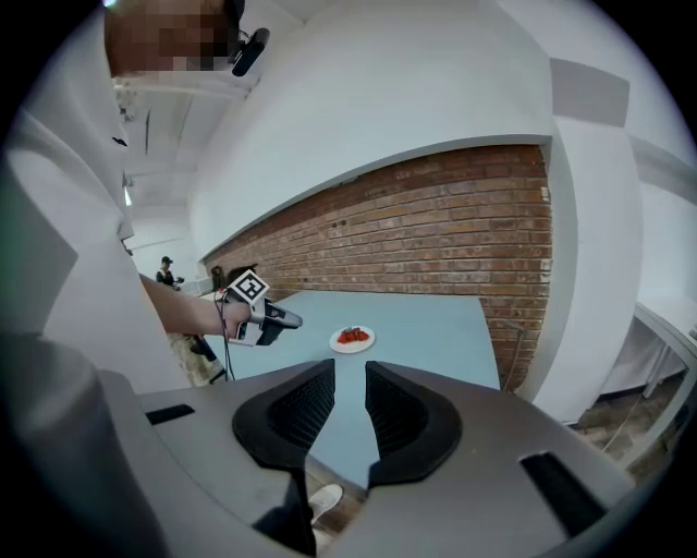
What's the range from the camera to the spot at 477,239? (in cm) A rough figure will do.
62 centimeters
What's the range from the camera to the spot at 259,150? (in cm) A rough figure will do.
100 centimeters
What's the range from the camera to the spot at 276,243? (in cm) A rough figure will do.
137 centimeters
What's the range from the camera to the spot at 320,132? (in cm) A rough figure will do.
72 centimeters
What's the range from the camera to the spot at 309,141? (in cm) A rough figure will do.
77 centimeters
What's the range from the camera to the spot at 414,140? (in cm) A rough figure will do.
53 centimeters
